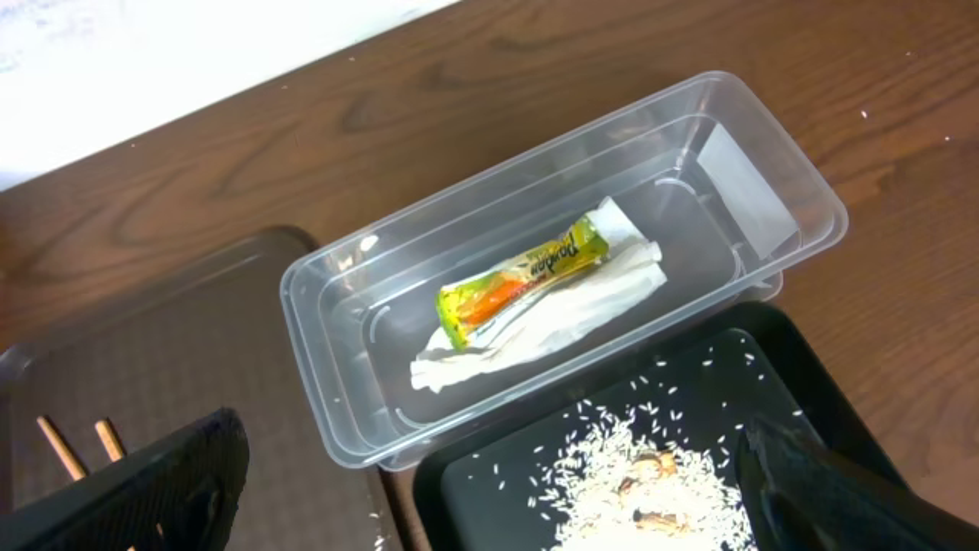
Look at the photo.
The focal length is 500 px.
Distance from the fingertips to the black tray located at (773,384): thirty-two centimetres.
